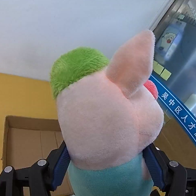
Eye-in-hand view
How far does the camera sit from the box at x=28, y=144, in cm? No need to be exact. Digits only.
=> 46
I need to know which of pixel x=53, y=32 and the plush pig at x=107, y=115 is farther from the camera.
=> pixel x=53, y=32
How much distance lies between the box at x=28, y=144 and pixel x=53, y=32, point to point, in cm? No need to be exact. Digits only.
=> 65
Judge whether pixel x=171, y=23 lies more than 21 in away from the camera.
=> yes
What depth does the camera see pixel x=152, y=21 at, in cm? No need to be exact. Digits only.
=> 83
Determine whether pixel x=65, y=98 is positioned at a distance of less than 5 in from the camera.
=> yes
